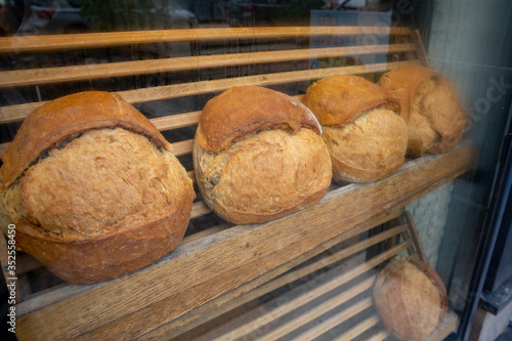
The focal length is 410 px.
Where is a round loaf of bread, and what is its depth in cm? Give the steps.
Position in the image: (259, 156)
Edge pixels: (206, 104), (311, 205)
Apparent size = sqrt((311 - 206)**2 + (205 - 104)**2) = 146 px
True size ~ 27.3 cm
Distance = focal length * true size / apparent size = 410 * 27.3 / 146 = 76.7 cm
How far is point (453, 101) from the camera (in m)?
1.09
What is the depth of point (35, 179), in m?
0.59
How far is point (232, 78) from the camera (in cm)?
82.8
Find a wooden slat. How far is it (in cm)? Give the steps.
Position in the image: (231, 258)
Edge pixels: (16, 335), (468, 160)
Apparent size = sqrt((468 - 16)**2 + (335 - 160)**2) = 485 px
True size ~ 85.9 cm
Distance = focal length * true size / apparent size = 410 * 85.9 / 485 = 72.6 cm
